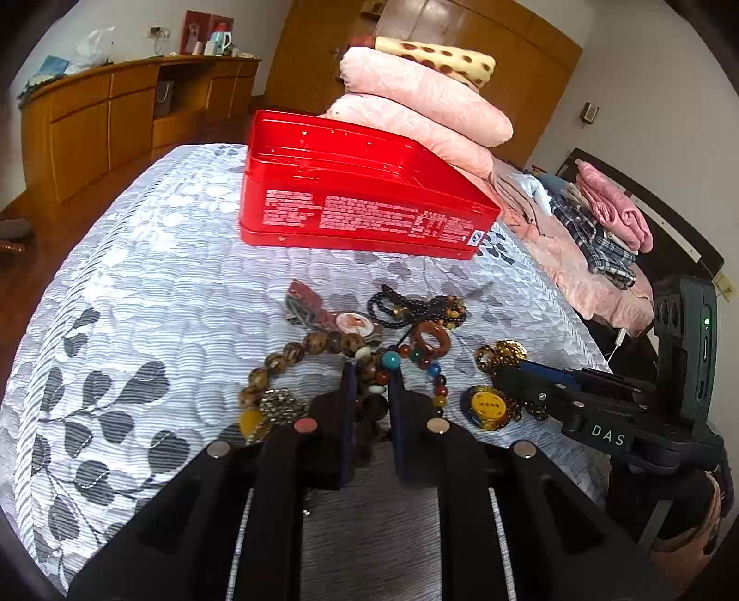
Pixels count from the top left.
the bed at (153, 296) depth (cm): 14
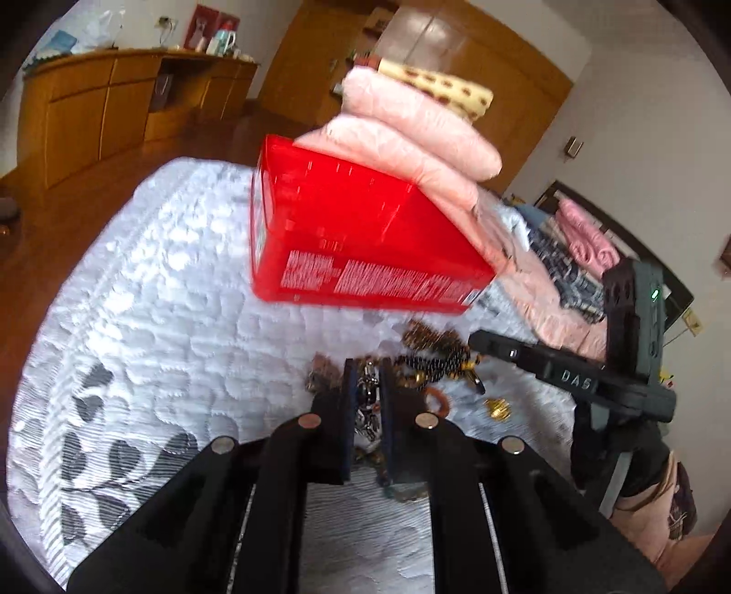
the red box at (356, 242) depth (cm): 19
